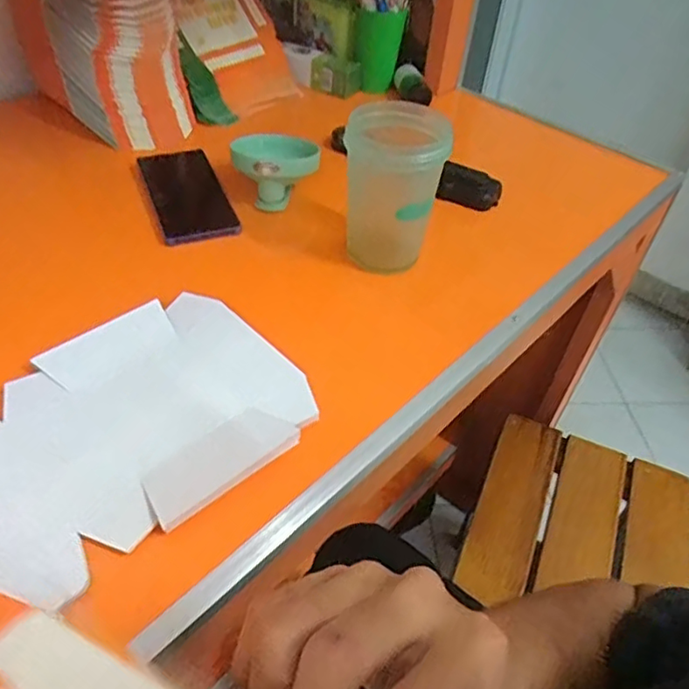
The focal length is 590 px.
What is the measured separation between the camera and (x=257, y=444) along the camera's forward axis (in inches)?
16.08

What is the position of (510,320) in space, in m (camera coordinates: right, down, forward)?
(0.147, -0.021, 0.525)

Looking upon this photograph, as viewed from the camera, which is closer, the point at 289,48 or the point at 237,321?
the point at 237,321

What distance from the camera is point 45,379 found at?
0.433 m

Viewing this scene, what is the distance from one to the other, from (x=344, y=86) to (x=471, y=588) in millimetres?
715

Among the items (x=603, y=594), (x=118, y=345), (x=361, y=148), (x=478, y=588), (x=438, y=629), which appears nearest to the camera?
(x=438, y=629)

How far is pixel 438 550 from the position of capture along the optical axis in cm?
123.2

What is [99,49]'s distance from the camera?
646mm

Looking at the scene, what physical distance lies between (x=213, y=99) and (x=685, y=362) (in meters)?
1.554

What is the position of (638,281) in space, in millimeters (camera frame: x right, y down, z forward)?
(936, -202, 1885)

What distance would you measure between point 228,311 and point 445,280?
0.500 m

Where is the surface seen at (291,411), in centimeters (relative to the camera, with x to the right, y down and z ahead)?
(-3.8, 4.8, 42.3)

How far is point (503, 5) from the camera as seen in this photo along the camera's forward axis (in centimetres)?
203.1

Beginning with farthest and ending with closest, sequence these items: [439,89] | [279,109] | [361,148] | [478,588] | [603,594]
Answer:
[439,89] → [279,109] → [478,588] → [361,148] → [603,594]

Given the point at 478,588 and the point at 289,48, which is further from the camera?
the point at 289,48

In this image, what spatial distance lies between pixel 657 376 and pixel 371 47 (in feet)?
4.149

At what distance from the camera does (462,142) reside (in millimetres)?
1009

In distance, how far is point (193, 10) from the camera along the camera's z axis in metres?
0.794

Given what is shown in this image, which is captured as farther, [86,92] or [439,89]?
[439,89]

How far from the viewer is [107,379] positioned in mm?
441

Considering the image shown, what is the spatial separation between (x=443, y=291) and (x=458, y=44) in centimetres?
36.4

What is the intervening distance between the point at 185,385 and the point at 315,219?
0.937 ft

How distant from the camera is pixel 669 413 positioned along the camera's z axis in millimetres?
1598
